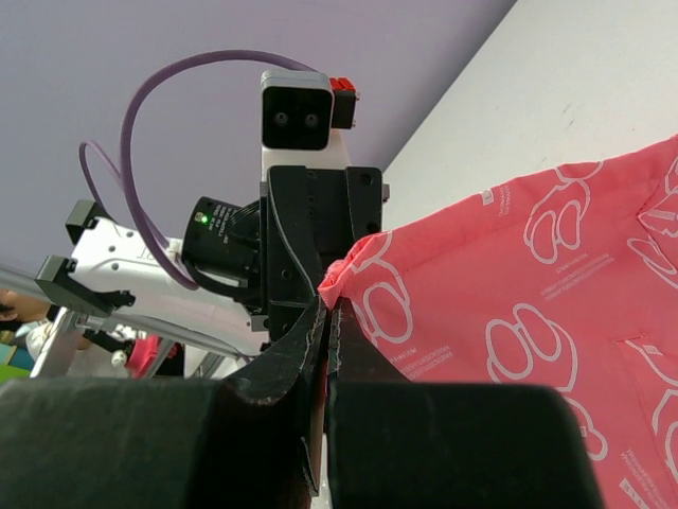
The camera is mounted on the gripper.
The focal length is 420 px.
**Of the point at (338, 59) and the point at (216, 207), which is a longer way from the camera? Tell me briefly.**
Probably the point at (338, 59).

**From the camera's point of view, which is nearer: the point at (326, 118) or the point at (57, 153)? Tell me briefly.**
Closer: the point at (326, 118)

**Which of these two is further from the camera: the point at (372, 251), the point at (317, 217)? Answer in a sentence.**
The point at (317, 217), it's more distant.

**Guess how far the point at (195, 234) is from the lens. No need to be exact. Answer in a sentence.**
The depth is 31 cm.

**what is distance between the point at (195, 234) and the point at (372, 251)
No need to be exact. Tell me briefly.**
Somewhere around 18 cm.

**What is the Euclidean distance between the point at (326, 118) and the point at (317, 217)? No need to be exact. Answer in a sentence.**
It comes to 6 cm.

